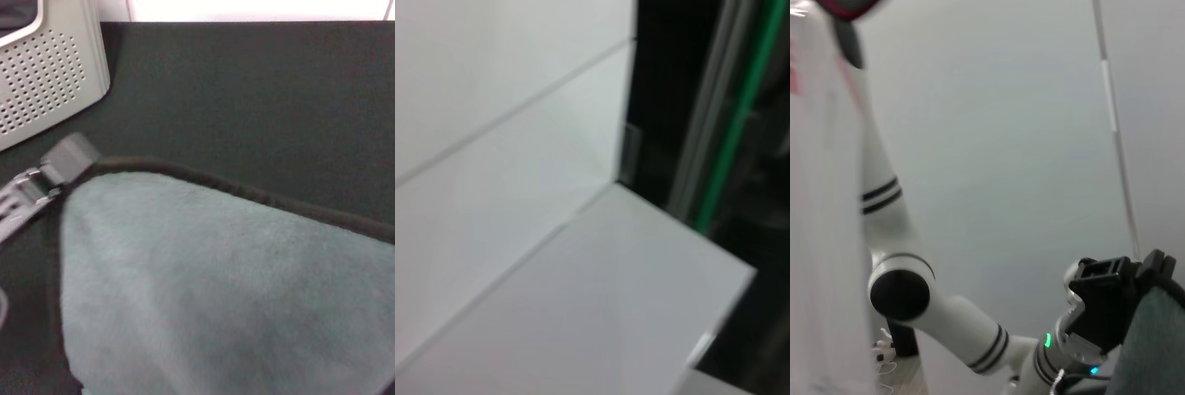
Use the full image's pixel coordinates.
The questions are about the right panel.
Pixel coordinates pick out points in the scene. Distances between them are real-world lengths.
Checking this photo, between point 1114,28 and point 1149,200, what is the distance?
0.267 meters

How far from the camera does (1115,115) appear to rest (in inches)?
31.10

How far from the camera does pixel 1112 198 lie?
2.638 ft

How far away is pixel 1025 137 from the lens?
2.653 ft

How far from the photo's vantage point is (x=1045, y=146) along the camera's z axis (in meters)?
0.806

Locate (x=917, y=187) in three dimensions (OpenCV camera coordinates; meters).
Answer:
(-0.113, -0.016, 0.835)

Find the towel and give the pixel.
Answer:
(1172,351)

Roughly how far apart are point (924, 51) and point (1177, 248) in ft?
1.643

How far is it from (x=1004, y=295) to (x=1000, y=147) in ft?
0.787

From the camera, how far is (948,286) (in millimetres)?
852

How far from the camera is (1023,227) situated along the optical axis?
32.40 inches

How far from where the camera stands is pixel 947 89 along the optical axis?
2.676 ft

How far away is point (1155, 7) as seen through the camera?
76.5 centimetres

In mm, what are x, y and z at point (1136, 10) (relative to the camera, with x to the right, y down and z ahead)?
(223, -279, 769)

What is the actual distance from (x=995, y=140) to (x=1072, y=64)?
6.55 inches
